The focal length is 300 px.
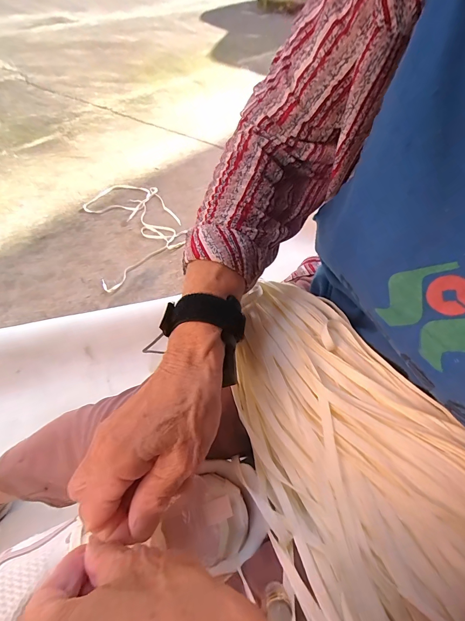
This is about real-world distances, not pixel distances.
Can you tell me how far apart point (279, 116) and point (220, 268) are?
5.03 inches

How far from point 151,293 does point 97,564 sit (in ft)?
2.46

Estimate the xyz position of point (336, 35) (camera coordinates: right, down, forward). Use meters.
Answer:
(0.064, -0.168, 0.186)

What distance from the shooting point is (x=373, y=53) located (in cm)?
17.6

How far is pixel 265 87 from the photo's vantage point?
239mm

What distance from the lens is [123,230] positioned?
3.558ft

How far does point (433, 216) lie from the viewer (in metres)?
0.18

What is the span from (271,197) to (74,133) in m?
2.09

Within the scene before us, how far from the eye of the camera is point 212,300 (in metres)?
0.21

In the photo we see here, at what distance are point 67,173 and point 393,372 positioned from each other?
1.59 metres

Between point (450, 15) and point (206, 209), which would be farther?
point (206, 209)

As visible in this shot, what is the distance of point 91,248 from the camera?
1.02m

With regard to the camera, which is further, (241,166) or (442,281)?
(241,166)

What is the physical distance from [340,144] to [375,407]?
206mm

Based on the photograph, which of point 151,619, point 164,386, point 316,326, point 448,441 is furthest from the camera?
point 316,326

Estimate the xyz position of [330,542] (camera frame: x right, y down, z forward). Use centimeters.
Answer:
(7.1, 16.7, 21.9)

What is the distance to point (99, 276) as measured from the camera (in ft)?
3.01

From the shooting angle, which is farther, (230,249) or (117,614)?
(230,249)

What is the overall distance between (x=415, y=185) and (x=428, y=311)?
3.14 inches

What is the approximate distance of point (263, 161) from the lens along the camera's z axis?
240 mm

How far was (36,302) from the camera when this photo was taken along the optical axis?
855 mm

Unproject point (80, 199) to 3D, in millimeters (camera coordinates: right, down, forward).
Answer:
(-612, -445, 1223)

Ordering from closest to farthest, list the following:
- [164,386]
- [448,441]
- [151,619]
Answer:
[151,619]
[164,386]
[448,441]
